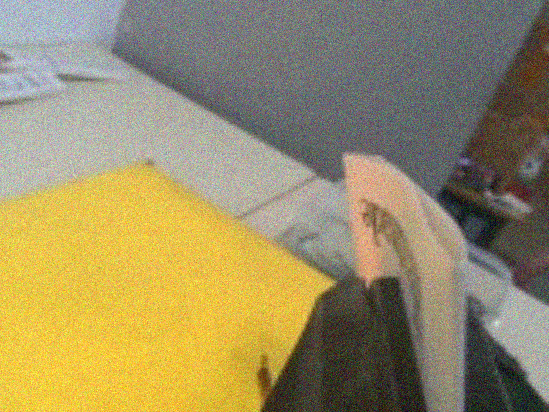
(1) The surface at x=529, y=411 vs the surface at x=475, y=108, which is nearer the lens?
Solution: surface at x=529, y=411
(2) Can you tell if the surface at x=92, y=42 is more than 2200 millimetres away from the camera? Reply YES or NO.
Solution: NO
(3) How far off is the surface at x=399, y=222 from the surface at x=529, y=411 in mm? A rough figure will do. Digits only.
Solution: 28
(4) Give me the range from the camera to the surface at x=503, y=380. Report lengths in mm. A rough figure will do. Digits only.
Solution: 66
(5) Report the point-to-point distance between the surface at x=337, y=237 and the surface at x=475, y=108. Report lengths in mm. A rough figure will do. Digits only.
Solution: 415
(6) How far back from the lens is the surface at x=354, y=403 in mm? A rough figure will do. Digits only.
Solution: 59
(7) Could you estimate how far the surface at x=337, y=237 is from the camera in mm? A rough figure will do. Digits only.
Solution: 514
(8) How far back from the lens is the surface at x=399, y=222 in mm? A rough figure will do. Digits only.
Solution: 75
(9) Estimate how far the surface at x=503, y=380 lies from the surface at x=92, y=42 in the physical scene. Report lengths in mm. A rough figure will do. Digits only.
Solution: 901
